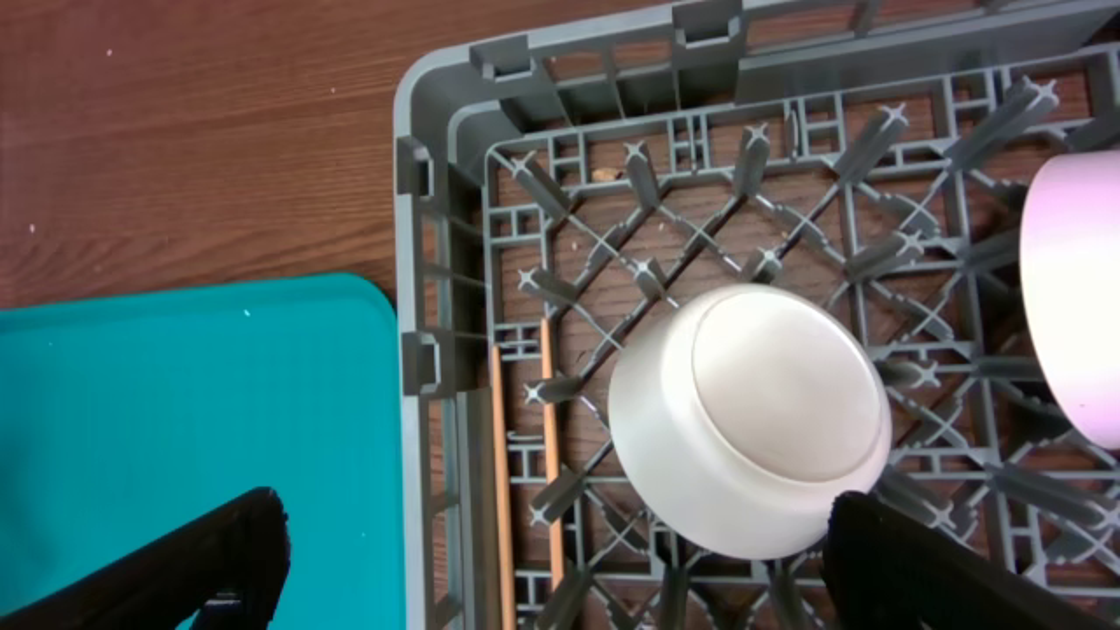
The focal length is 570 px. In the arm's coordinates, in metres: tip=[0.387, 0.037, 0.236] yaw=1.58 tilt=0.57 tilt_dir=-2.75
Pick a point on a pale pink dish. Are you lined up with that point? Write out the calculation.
Pale pink dish: at (1071, 212)
Spot straight below the gripper: (634, 431)
Error right in the picture ≈ 0.153 m
Error up in the picture ≈ 0.081 m
Picture right, in the arm's axes = (cos(yaw), sin(yaw)) = (cos(1.58), sin(1.58)) = (-0.009, 1.000)
Picture up, in the arm's axes = (-sin(yaw), cos(yaw)) = (-1.000, -0.009)
Move = error right × picture right + error up × picture up = 0.153 × (-0.009, 1.000) + 0.081 × (-1.000, -0.009) = (-0.082, 0.152) m
Target = tip + move = (0.387, 0.037) + (-0.082, 0.152) = (0.305, 0.189) m
Distance to move = √((-0.082)² + 0.152²) = 0.173 m
Lined up (within 0.02 m)? 0.173 ≥ 0.02, so no
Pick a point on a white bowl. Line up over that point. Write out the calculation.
White bowl: at (753, 410)
Spot straight below the gripper: (634, 431)
Error right in the picture ≈ 0.044 m
Error up in the picture ≈ 0.010 m
Picture right, in the arm's axes = (cos(yaw), sin(yaw)) = (cos(1.58), sin(1.58)) = (-0.009, 1.000)
Picture up, in the arm's axes = (-sin(yaw), cos(yaw)) = (-1.000, -0.009)
Move = error right × picture right + error up × picture up = 0.044 × (-0.009, 1.000) + 0.010 × (-1.000, -0.009) = (-0.010, 0.044) m
Target = tip + move = (0.387, 0.037) + (-0.010, 0.044) = (0.377, 0.081) m
Distance to move = √((-0.010)² + 0.044²) = 0.045 m
Lined up before the move (within 0.02 m)? 0.045 ≥ 0.02, so no
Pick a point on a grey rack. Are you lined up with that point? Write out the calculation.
Grey rack: at (499, 123)
Spot straight below the gripper: (634, 431)
Error right in the picture ≈ -0.083 m
Error up in the picture ≈ 0.163 m
Picture right, in the arm's axes = (cos(yaw), sin(yaw)) = (cos(1.58), sin(1.58)) = (-0.009, 1.000)
Picture up, in the arm's axes = (-sin(yaw), cos(yaw)) = (-1.000, -0.009)
Move = error right × picture right + error up × picture up = -0.083 × (-0.009, 1.000) + 0.163 × (-1.000, -0.009) = (-0.162, -0.084) m
Target = tip + move = (0.387, 0.037) + (-0.162, -0.084) = (0.225, -0.047) m
Distance to move = √((-0.162)² + (-0.084)²) = 0.182 m
Lined up (within 0.02 m)? 0.182 ≥ 0.02, so no
